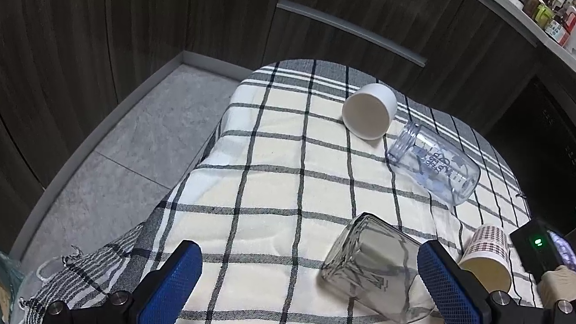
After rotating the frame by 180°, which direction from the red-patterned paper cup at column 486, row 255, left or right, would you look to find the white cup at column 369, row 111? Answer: Right.
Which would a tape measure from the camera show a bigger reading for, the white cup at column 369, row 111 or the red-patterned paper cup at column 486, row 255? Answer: The white cup.
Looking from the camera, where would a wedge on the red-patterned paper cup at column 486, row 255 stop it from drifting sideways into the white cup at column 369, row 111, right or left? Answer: Left.
